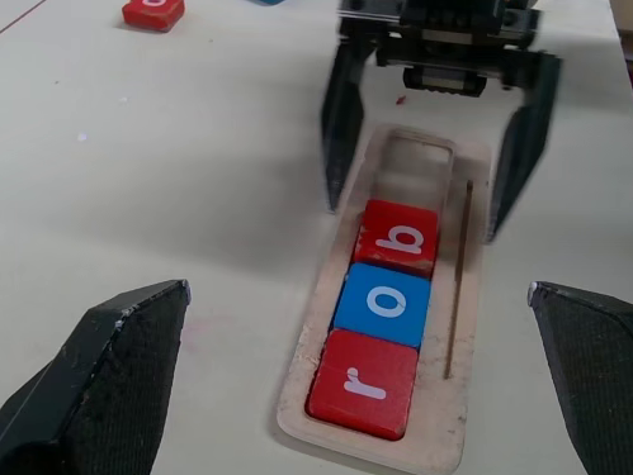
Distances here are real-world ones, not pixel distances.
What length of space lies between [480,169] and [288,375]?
141 millimetres

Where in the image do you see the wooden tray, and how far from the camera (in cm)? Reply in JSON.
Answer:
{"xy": [457, 337], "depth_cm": 17.7}

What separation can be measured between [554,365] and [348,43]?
161mm

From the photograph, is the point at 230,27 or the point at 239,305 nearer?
the point at 239,305

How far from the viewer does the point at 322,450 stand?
0.155 meters

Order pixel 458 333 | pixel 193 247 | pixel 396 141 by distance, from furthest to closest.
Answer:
pixel 396 141 → pixel 193 247 → pixel 458 333

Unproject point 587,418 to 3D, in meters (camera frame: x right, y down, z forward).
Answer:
(0.045, 0.030, 0.081)

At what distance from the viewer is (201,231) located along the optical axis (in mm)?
217

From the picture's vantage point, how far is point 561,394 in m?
0.090

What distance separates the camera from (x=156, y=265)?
20.3cm

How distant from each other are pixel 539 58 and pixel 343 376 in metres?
0.137

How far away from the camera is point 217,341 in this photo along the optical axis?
7.12 inches

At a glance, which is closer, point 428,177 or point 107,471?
point 107,471

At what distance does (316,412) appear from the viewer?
15.4cm

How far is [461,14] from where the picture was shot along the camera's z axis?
0.182 m

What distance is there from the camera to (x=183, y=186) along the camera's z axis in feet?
0.773

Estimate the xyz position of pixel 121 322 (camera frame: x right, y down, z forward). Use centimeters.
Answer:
(-2.9, 1.3, 7.3)
